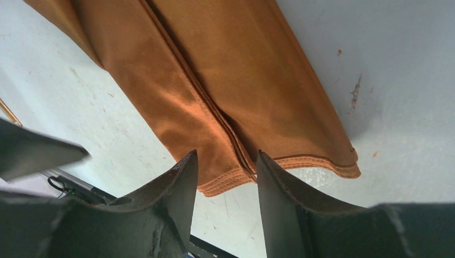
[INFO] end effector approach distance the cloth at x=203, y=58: 0.05 m
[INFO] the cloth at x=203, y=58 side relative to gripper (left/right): left
